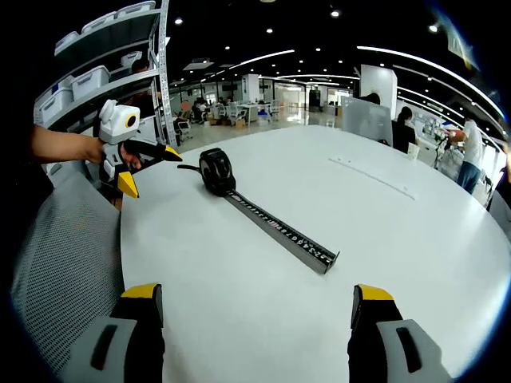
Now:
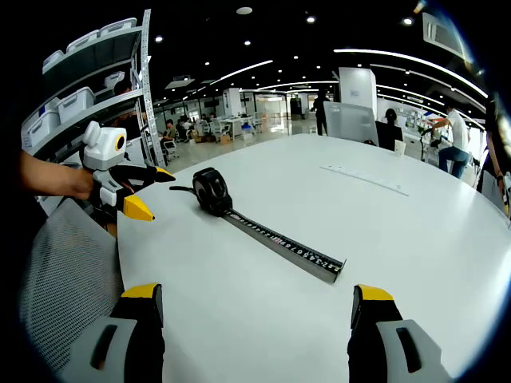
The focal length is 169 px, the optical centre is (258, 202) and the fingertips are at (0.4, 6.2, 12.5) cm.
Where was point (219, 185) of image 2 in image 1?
[223, 165]
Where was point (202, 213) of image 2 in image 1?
[205, 192]
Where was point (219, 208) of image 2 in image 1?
[222, 188]
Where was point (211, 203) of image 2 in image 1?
[214, 183]
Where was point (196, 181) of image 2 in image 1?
[202, 160]
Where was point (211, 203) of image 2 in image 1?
[215, 183]
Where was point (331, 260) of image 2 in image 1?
[324, 250]
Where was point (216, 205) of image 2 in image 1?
[219, 185]
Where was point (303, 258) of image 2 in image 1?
[297, 245]
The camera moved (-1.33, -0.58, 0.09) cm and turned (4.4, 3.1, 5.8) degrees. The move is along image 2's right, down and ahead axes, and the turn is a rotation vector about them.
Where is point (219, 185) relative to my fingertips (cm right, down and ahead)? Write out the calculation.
Match in image 1: (223, 165)
Lens distortion: small
With the camera's turn undone = (223, 165) rotated by (-4.4, -3.1, -5.8) degrees = (211, 182)
Parallax in x = 211 − 219 = -8 px, too small to triangulate
Depth ≈ 30.7 cm
Right of the camera ≈ -7.2 cm
Down from the camera ≈ -3.2 cm
From the fingertips = (right, down, depth) − fingertips = (-7.2, -3.2, 30.7) − (0.4, 6.2, 12.5) = (-7.6, -9.4, 18.2) cm
Between the fingers? no
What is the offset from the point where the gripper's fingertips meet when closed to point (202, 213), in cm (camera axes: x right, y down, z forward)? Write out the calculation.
Match in image 1: (205, 192)
Lens distortion: small
With the camera's turn undone = (205, 192) rotated by (-4.4, -3.1, -5.8) degrees = (195, 211)
Parallax in x = 195 − 202 = -7 px, too small to triangulate
Depth ≈ 34.3 cm
Right of the camera ≈ -11.8 cm
Down from the camera ≈ 2.2 cm
From the fingertips = (right, down, depth) − fingertips = (-11.8, 2.2, 34.3) − (0.4, 6.2, 12.5) = (-12.2, -4.0, 21.8) cm
Between the fingers? no
